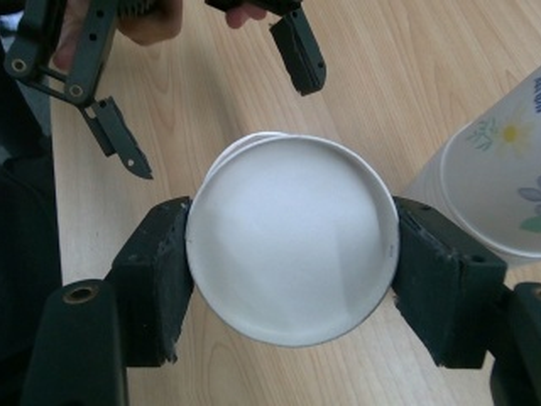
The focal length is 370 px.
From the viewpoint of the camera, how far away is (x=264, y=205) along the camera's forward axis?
3.63 inches

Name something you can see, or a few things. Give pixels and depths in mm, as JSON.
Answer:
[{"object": "cup", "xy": [291, 246], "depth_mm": 93}]

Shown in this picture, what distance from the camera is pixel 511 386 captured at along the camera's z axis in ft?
0.210

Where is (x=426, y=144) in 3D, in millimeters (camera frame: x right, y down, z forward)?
(123, -46, 294)

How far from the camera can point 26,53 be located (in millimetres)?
144

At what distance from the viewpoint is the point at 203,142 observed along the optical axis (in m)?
0.297

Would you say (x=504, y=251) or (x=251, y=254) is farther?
(x=504, y=251)

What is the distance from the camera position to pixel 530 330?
0.193 feet

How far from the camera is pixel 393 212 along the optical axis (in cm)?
9.2

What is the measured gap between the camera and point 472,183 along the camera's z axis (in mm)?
156

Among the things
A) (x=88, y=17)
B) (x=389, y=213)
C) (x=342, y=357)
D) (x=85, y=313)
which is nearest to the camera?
(x=85, y=313)

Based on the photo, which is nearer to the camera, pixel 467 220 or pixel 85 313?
pixel 85 313

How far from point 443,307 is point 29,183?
0.424 m

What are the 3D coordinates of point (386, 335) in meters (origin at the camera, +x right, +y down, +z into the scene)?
(0.076, 0.087, 0.243)

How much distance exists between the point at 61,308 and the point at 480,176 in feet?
0.501

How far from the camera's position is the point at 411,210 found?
9.4cm

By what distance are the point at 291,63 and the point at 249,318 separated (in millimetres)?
149

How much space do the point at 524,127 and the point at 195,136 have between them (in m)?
0.229
